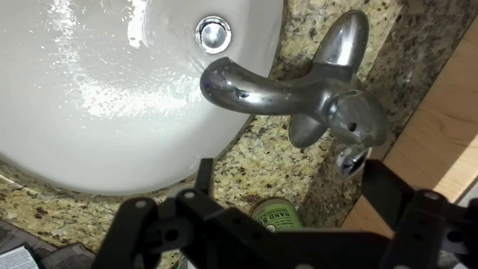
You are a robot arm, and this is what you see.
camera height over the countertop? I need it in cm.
Around 26.8 cm.

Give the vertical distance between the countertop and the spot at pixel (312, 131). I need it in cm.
Around 1.6 cm.

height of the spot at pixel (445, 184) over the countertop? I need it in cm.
Around 13.9 cm.

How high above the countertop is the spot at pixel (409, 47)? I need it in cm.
Around 3.6 cm.

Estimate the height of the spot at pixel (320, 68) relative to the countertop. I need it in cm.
Around 2.3 cm.

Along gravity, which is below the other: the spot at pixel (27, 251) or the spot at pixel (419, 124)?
The spot at pixel (27, 251).

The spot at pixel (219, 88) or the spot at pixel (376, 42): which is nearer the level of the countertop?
The spot at pixel (376, 42).

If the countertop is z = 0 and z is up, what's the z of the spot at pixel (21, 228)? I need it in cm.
Around 0.0 cm.

